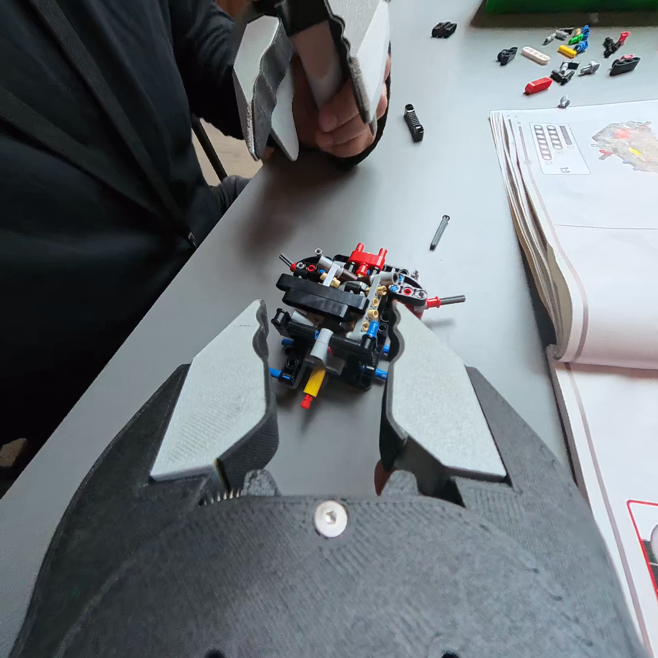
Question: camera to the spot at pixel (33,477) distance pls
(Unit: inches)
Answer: 6.7 inches.

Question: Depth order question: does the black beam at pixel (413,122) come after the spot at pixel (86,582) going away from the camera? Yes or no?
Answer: Yes.

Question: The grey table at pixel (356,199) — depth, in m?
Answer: 0.247 metres.

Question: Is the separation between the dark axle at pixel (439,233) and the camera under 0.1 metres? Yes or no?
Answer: No.

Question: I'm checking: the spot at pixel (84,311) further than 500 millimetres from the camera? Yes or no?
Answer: No.

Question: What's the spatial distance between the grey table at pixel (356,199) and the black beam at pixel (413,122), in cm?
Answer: 11.1 centimetres.

